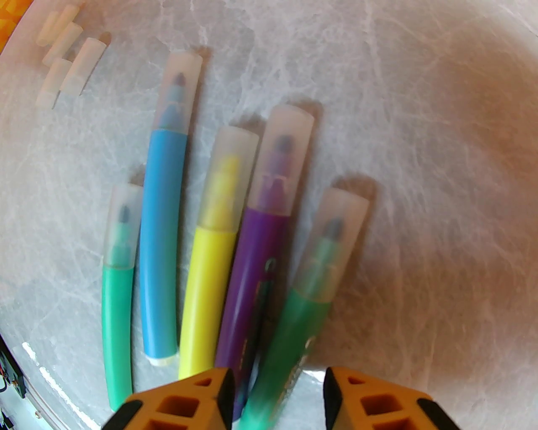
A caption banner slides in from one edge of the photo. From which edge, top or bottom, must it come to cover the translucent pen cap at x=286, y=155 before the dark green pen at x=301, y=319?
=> top
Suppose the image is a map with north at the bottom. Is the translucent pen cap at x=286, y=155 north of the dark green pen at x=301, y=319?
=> no
